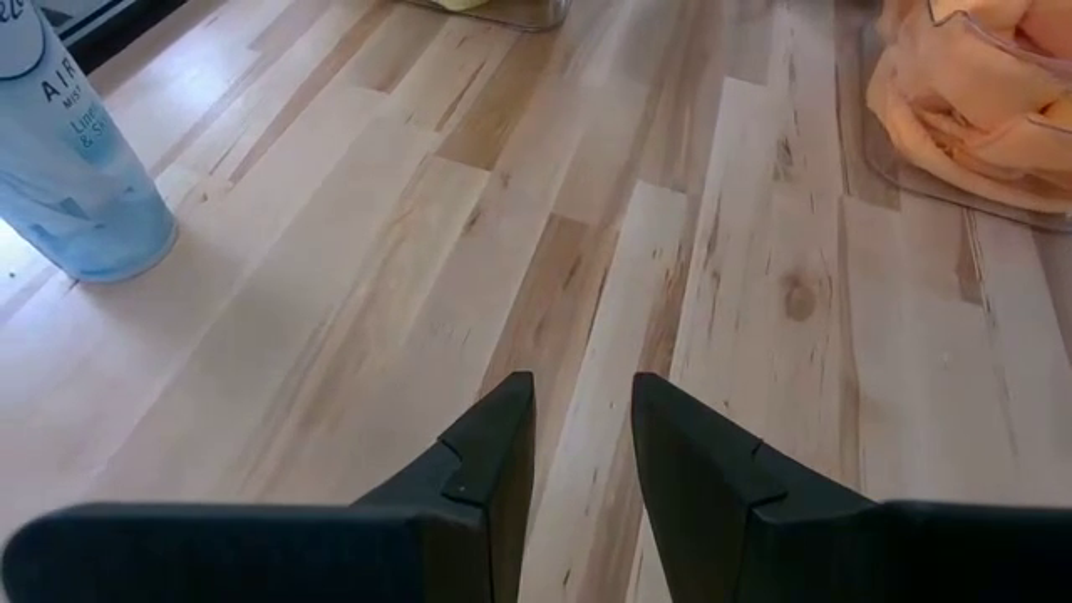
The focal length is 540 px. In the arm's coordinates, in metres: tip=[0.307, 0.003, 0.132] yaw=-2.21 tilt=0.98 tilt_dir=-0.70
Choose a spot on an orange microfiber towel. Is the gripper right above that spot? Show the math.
Orange microfiber towel: at (968, 92)
Where the gripper would land: (533, 555)
Error right in the picture ≈ 0.262 m
Error up in the picture ≈ 0.256 m
Picture right, in the arm's axes = (cos(yaw), sin(yaw)) = (cos(-2.21), sin(-2.21)) = (-0.597, -0.803)
Picture up, in the arm's axes = (-sin(yaw), cos(yaw)) = (0.803, -0.597)
Move = error right × picture right + error up × picture up = 0.262 × (-0.597, -0.803) + 0.256 × (0.803, -0.597) = (0.049, -0.363) m
Goal = tip + move = (0.307, 0.003) + (0.049, -0.363) = (0.356, -0.360) m
Length of the move = √(0.049² + (-0.363)²) = 0.366 m
Lined up (within 0.02 m)? 0.366 ≥ 0.02, so no
